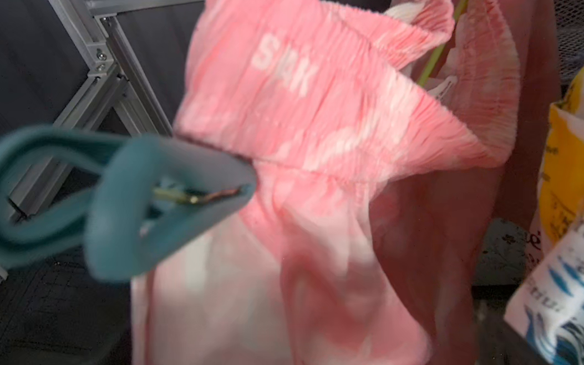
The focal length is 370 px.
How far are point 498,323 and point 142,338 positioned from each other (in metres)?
0.080

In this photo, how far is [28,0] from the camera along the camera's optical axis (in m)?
0.394

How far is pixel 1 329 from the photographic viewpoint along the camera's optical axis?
360 mm

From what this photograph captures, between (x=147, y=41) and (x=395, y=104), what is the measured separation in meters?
0.483

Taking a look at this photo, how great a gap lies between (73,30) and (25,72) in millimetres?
89

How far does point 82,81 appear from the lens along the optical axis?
477mm

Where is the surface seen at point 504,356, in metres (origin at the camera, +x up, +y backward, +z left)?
(-0.035, -0.086, -0.047)

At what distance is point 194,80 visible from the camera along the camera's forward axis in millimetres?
78

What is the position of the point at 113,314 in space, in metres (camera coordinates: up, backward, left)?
(-0.120, -0.408, 0.178)

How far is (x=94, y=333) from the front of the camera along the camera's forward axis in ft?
1.251

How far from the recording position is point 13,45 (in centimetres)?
37.8

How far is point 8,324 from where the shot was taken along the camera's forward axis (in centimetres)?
36.7

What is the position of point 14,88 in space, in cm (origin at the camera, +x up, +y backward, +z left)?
(9.1, -38.2, 27.9)

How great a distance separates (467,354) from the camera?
6.98 inches

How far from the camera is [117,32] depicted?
1.595 feet
